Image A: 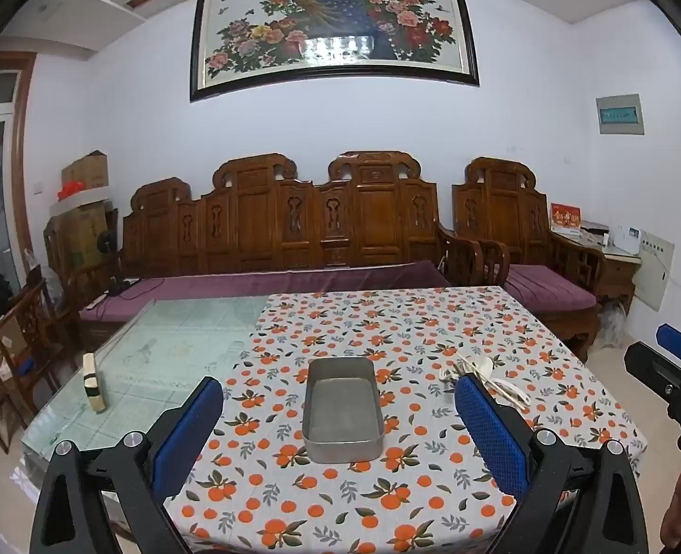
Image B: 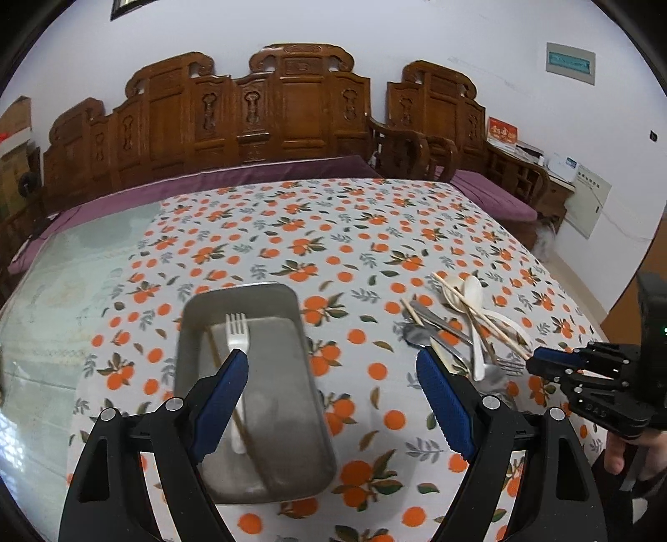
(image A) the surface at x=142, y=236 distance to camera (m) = 1.6
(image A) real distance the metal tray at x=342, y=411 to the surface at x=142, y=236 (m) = 1.9
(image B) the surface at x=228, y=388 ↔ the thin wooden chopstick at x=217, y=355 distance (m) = 0.2
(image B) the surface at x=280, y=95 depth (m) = 1.0
